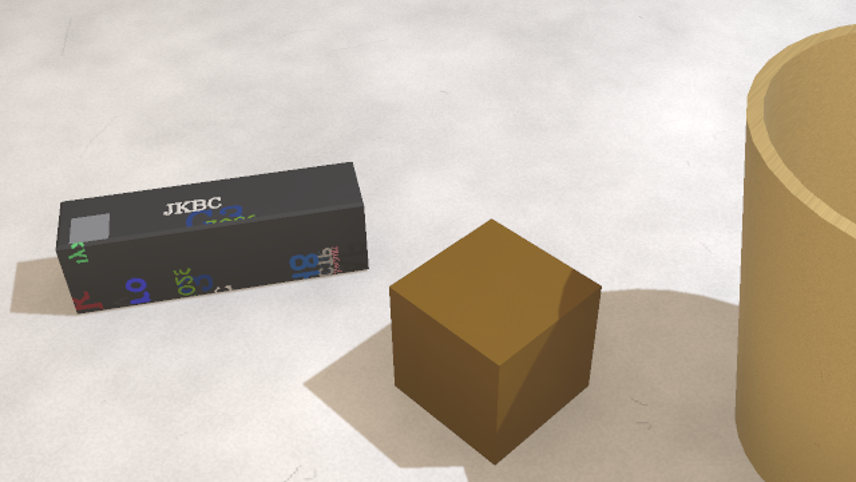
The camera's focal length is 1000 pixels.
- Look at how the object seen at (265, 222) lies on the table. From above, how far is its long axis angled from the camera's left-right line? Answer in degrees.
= 12
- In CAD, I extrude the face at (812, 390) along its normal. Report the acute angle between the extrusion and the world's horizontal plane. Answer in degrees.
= 9
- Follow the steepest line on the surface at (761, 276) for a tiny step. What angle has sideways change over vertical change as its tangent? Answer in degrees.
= 9
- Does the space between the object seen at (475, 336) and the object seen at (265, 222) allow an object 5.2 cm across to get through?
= nope
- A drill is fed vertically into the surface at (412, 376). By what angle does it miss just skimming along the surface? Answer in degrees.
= 0
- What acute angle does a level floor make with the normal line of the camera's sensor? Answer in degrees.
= 41
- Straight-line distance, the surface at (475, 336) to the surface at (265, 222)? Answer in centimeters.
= 7.3
